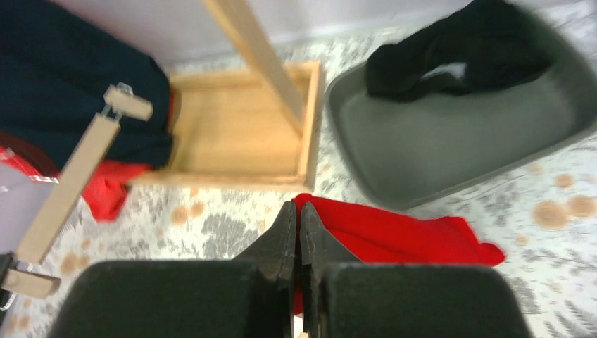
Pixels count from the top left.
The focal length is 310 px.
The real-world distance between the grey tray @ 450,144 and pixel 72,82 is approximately 67.6 centimetres.
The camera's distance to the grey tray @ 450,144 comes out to 48.7 centimetres.
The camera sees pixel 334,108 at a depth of 52.7 centimetres.
